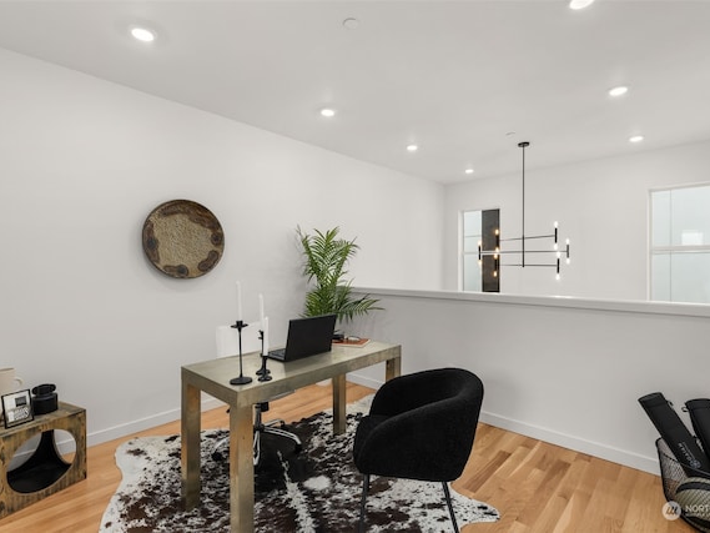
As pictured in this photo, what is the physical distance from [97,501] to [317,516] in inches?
47.3

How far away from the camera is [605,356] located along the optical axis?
2.50 metres

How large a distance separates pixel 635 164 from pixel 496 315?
3.18 metres

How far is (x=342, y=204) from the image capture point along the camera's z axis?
4.64 metres

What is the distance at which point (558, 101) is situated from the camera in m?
3.17

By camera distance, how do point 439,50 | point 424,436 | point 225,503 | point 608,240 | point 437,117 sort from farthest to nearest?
1. point 608,240
2. point 437,117
3. point 439,50
4. point 225,503
5. point 424,436

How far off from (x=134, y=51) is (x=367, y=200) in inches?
119

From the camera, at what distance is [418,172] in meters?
5.63

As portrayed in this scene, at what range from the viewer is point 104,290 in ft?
9.19

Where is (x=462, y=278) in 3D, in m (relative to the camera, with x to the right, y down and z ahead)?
(1.74, 0.20, 6.38)

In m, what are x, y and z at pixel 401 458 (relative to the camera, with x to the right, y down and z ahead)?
(0.19, 0.79, 1.63)

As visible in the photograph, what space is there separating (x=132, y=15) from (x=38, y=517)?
2.62 m

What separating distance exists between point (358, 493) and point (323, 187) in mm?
3135

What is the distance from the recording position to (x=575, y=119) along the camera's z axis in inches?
140

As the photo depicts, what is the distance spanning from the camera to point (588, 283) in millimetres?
4995

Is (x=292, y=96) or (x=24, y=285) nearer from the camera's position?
(x=24, y=285)

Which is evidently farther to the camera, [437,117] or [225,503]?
[437,117]

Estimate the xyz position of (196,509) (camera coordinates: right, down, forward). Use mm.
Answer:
(-800, 1229, 1996)

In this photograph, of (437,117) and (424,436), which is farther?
(437,117)

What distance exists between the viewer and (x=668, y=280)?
4.55 metres

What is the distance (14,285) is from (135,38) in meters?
1.67

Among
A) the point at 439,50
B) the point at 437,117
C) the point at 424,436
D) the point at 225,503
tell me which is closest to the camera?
the point at 424,436

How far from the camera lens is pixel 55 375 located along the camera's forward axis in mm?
2601
